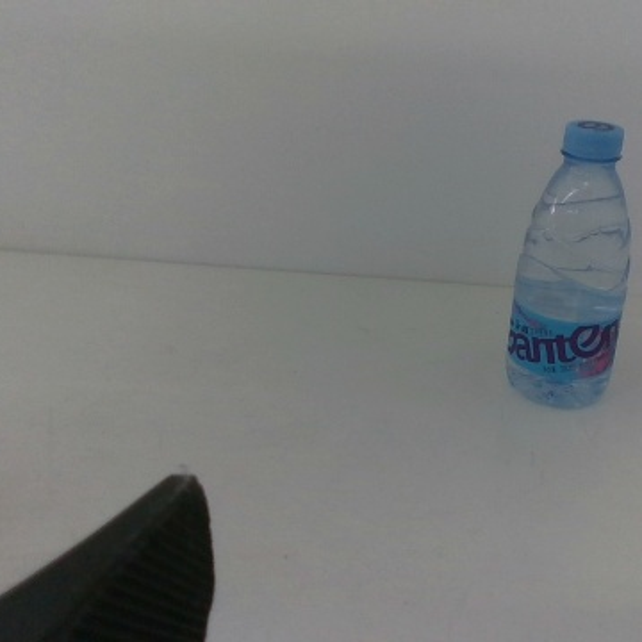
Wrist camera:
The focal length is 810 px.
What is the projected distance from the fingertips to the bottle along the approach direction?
12.9 inches
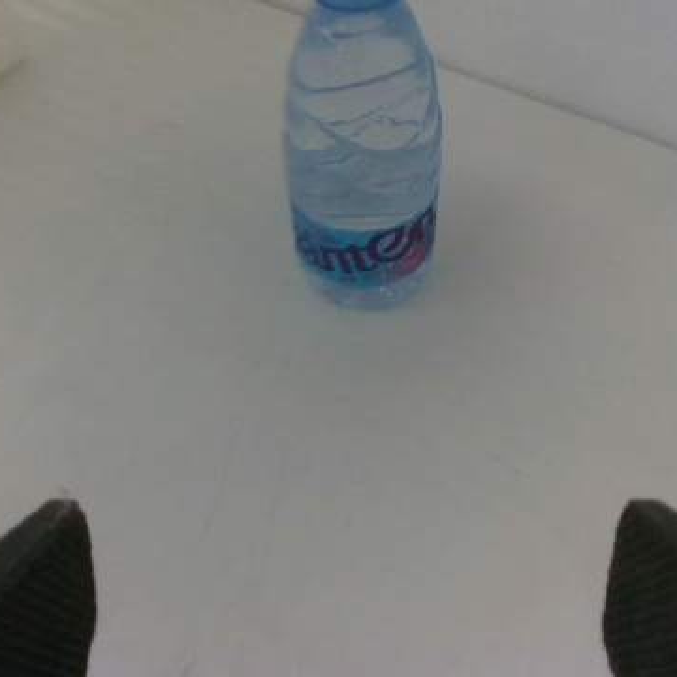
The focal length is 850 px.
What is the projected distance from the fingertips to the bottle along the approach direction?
8.9 inches
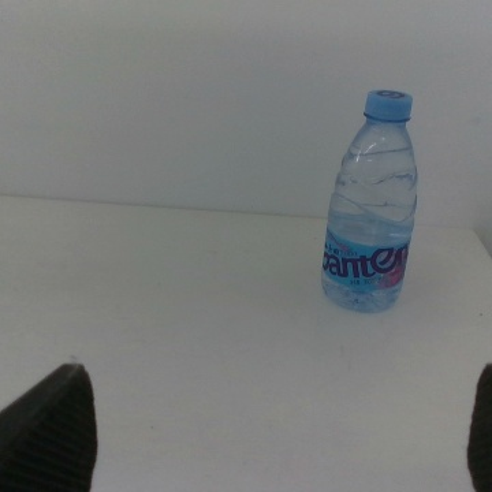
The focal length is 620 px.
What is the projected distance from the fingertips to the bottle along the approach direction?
12.9 inches
